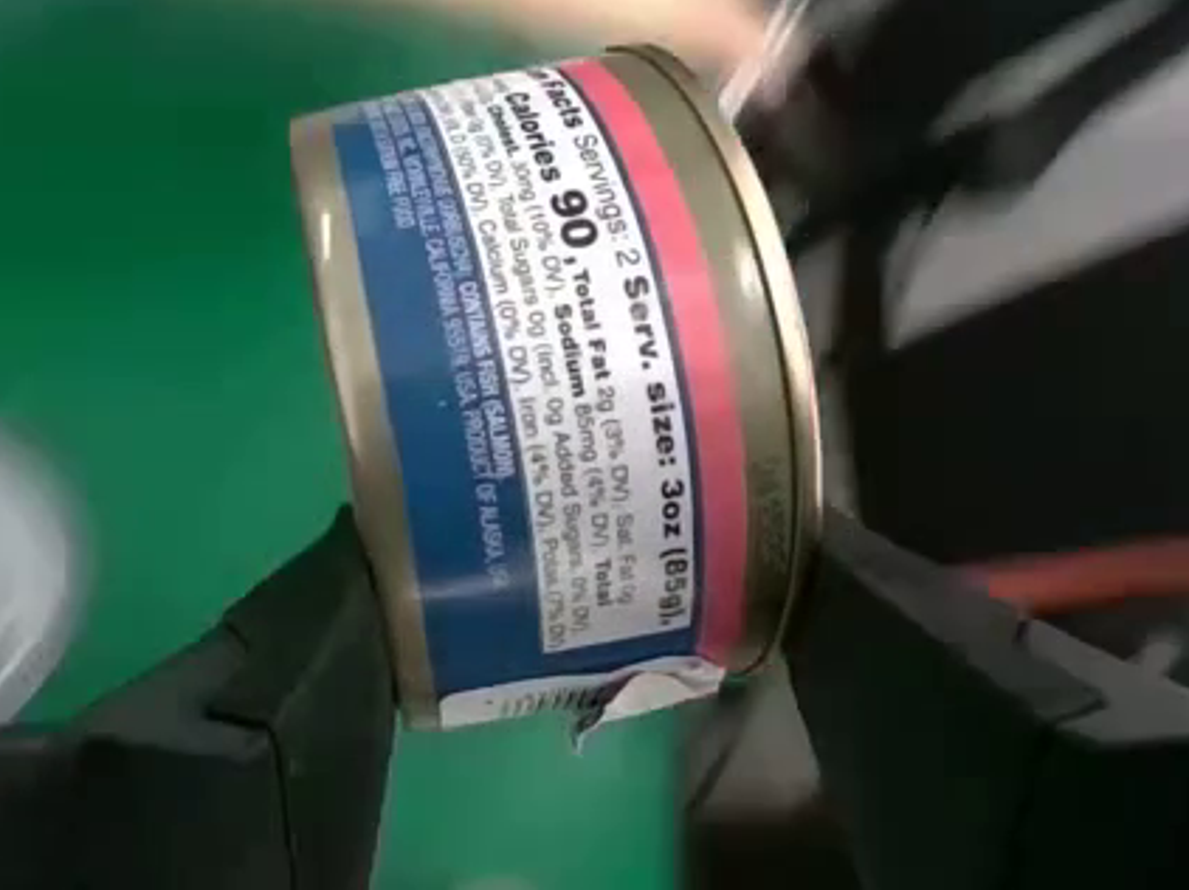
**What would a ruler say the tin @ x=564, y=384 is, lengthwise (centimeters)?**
Around 7.0 centimeters.

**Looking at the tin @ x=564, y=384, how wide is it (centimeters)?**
Around 4.3 centimeters.

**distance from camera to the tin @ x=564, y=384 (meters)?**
Around 0.082 meters.

